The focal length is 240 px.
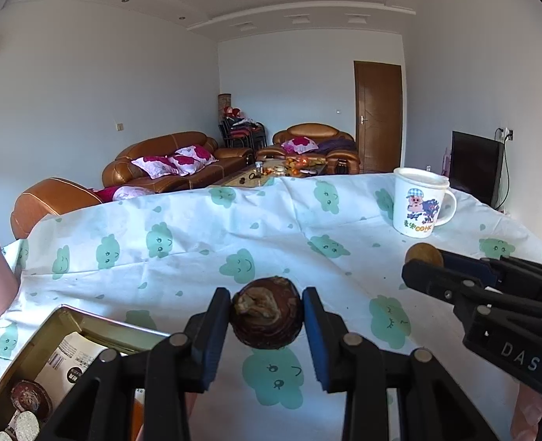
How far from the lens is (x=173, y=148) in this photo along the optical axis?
2.876 meters

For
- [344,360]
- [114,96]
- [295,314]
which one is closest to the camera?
[344,360]

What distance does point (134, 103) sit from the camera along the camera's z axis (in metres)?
2.458

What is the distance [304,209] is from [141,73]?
334.6 cm

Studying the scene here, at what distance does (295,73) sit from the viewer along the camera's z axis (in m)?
3.806

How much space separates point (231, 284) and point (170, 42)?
13.431 feet

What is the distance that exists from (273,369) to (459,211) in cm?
40.5

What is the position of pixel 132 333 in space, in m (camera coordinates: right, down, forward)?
(-0.106, 0.085, 0.146)

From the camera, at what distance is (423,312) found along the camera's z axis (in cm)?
19.4

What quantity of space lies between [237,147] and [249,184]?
8.195 ft

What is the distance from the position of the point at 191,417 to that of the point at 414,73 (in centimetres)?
449.9

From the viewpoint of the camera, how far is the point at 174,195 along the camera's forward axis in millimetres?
373

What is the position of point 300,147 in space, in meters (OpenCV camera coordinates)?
(0.434, -1.091, 3.436)

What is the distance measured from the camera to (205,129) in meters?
3.982

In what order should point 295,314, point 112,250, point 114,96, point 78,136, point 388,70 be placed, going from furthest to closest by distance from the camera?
1. point 388,70
2. point 114,96
3. point 78,136
4. point 112,250
5. point 295,314

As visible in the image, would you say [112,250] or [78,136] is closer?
[112,250]

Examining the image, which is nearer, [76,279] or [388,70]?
[76,279]

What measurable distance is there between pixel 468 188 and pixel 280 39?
4104mm

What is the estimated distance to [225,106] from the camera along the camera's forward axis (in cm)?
433.3

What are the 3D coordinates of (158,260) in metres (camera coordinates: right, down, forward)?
(-0.157, 0.054, 0.304)

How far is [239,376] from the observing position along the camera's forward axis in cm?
15.4

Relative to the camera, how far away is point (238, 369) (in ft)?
0.526

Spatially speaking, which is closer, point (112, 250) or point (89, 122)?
point (112, 250)
